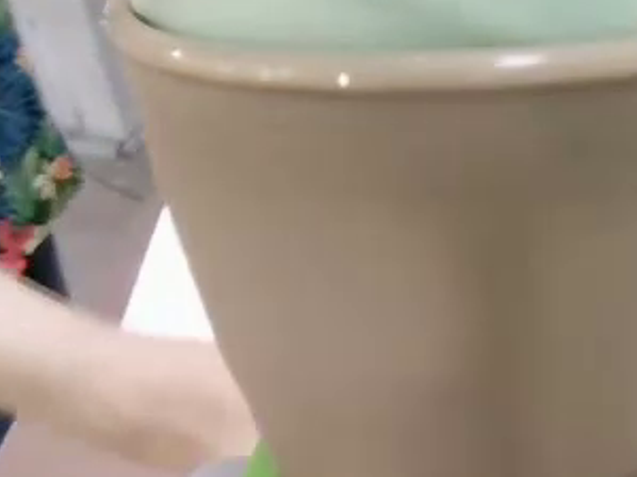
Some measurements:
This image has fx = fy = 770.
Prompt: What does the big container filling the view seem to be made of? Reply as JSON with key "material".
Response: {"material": "glazed ceramic"}

Prompt: Work out how far the tan cup at 503,303 is from the camera's viewpoint. I need it in cm.
Response: 6.0 cm

Prompt: Find the distance between the surface at 629,403 and the camera. I need it in cm.
Response: 6.7 cm

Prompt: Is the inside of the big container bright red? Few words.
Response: No, it's pale green.

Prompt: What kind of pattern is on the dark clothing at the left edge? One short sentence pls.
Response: It has a colorful floral-looking print with green, red and orange patches.

Prompt: The surface at 463,386 is less than 12 cm from camera, true? (Y/N)
Response: Y

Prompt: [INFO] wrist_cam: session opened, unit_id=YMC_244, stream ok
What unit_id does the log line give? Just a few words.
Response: YMC_244

